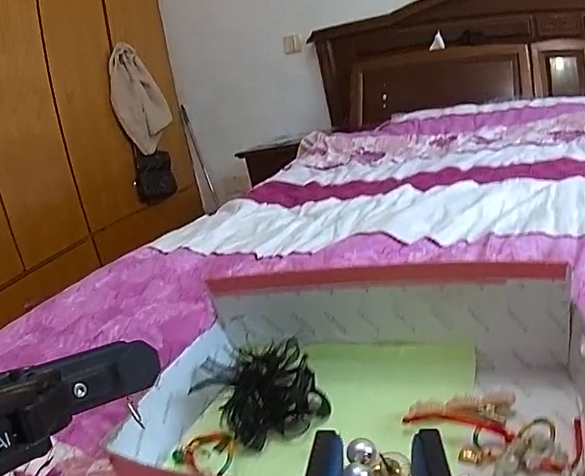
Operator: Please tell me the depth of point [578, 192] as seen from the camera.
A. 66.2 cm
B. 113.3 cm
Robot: A.
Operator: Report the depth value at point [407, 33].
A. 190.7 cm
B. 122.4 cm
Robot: A.
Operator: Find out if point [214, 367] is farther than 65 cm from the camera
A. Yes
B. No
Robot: B.
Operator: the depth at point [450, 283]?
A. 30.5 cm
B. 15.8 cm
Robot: A.
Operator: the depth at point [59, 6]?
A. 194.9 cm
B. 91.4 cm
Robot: A.
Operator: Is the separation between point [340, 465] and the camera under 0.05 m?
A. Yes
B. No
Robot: B.
